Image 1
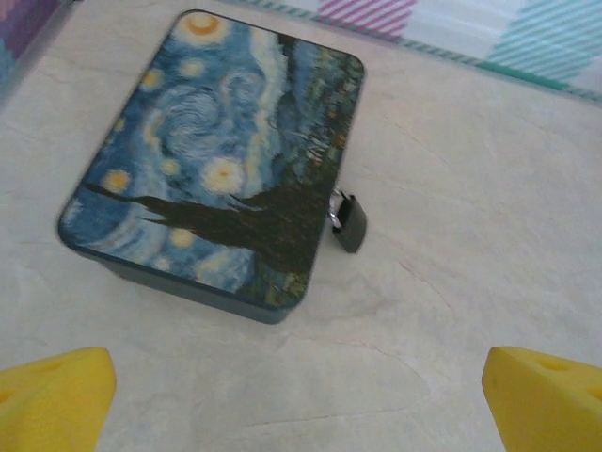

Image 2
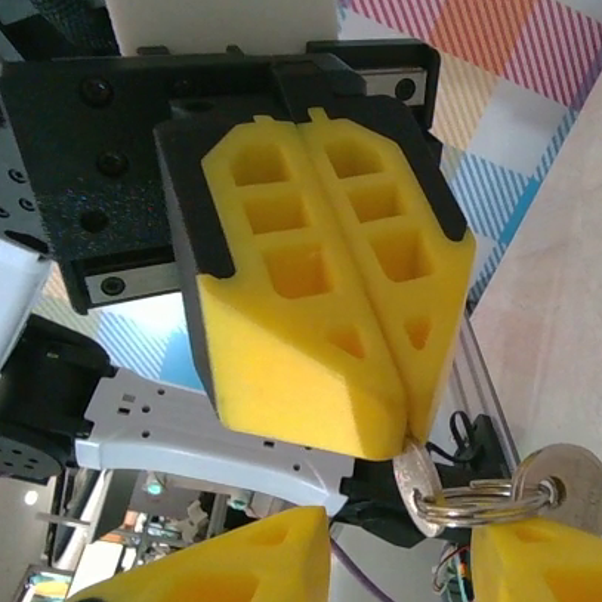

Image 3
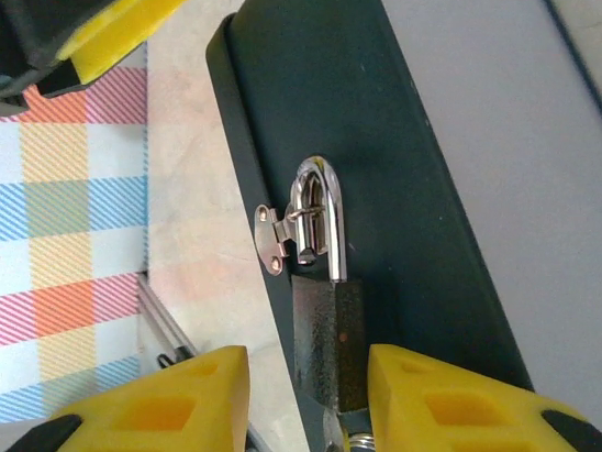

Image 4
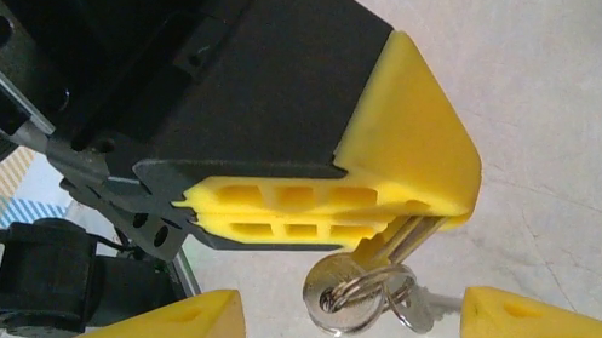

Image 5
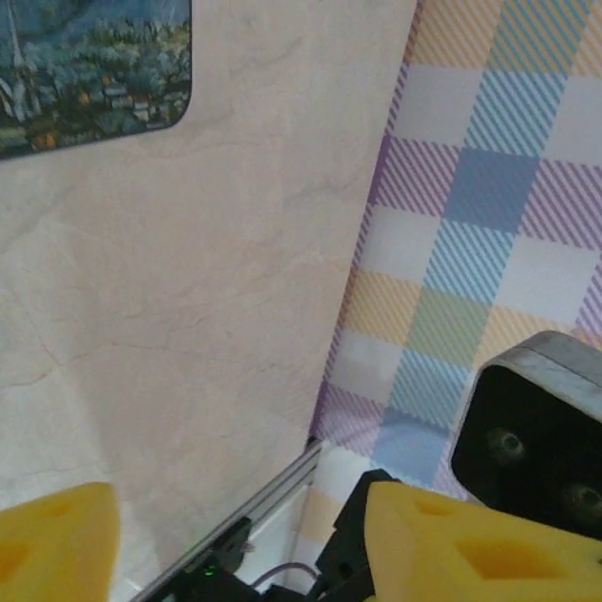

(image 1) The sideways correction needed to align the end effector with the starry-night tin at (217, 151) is 1.7 in to the left.
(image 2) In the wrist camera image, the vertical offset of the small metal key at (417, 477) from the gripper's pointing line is 0.4 in up.
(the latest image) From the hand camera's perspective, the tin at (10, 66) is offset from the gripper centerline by 2.9 in up.
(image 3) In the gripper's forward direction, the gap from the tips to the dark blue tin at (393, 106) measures 1.1 in.
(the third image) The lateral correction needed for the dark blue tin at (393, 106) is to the right.
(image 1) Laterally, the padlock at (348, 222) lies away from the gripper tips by 1.4 in to the right.
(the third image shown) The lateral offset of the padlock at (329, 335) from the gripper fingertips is 0.2 in to the right.
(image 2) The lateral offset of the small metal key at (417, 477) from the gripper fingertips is 0.1 in to the right.
